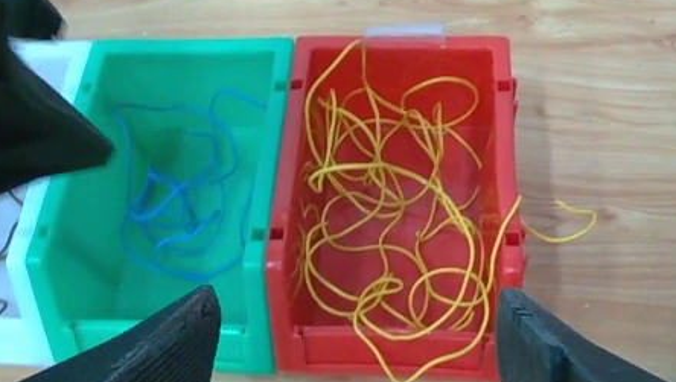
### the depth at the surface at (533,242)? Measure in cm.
about 38.1 centimetres

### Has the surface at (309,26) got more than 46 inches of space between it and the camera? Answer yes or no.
no

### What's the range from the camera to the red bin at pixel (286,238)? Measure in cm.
about 32.0 centimetres

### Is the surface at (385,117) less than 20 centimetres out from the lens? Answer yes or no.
no

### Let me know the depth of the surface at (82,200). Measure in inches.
about 14.3 inches

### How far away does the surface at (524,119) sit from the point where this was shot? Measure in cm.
about 42.2 centimetres

